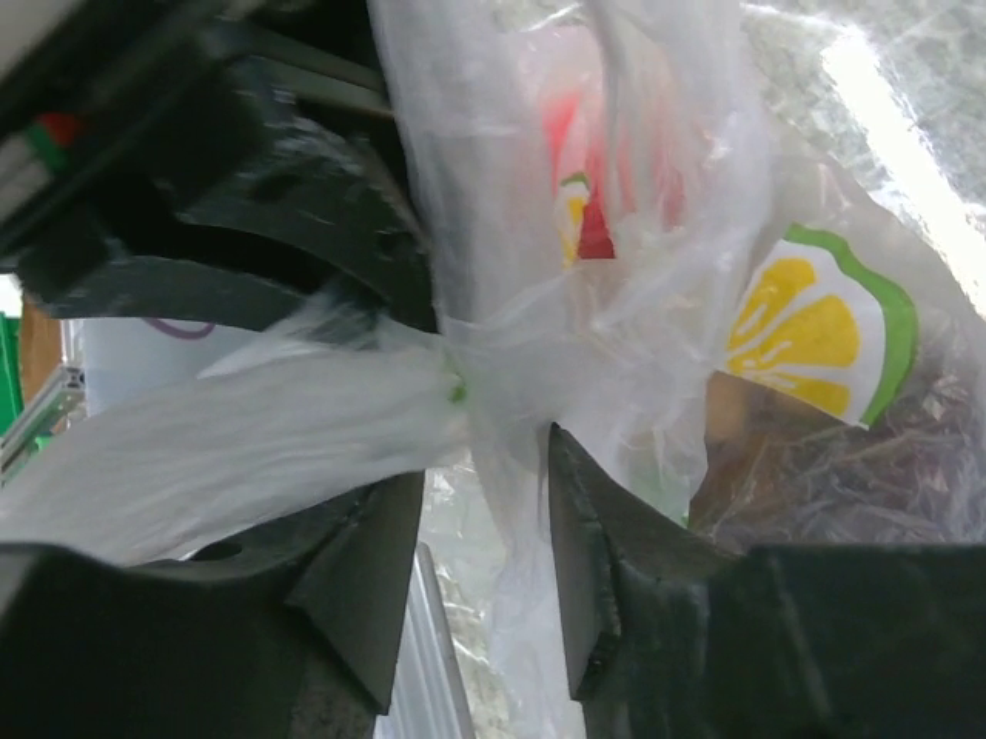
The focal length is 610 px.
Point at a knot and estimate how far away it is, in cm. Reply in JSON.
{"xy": [481, 370], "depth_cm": 13.7}
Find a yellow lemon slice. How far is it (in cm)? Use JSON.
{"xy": [811, 331], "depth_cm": 19.9}
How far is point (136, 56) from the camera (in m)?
0.081
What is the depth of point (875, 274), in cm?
22.2
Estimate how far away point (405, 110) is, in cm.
11.9
